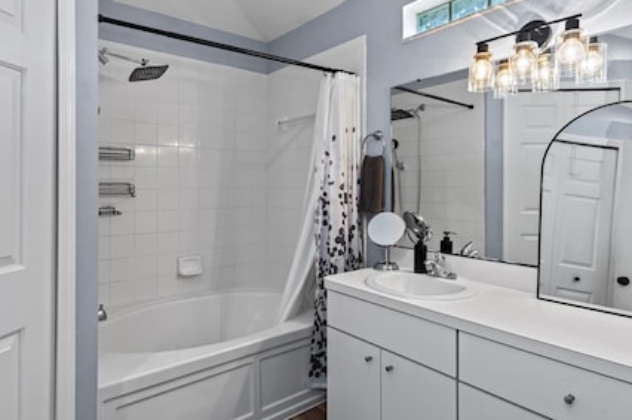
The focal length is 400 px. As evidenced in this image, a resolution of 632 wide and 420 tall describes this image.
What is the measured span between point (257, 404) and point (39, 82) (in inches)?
71.3

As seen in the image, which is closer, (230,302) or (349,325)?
(349,325)

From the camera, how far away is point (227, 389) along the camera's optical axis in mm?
2053

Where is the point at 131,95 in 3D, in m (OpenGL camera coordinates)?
(-1.26, 0.78, -2.60)

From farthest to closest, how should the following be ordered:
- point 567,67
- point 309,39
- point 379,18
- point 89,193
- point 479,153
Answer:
point 309,39 > point 379,18 > point 479,153 > point 567,67 > point 89,193

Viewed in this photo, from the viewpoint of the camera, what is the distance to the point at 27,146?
3.68 ft

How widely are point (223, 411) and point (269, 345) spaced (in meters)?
0.38

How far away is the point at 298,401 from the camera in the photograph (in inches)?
92.8

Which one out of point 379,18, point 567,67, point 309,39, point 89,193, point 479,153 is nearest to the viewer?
point 89,193

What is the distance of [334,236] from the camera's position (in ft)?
7.76

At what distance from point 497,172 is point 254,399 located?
1667 mm

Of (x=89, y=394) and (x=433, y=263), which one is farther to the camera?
(x=433, y=263)

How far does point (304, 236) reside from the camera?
8.02 feet

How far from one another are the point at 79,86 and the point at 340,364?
5.33ft

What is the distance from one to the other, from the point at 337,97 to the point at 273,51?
1199 mm

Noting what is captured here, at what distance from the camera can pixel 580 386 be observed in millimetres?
1211

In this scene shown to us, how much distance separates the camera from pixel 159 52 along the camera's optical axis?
2705 millimetres

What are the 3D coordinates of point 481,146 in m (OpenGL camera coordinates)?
(0.79, 0.31, -1.95)

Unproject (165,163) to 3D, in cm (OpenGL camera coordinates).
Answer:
(-109, 34, -282)

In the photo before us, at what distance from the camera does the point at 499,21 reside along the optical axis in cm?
183

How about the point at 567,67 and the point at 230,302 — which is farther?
the point at 230,302

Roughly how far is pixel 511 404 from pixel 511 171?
963 mm

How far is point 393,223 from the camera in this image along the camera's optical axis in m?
2.26
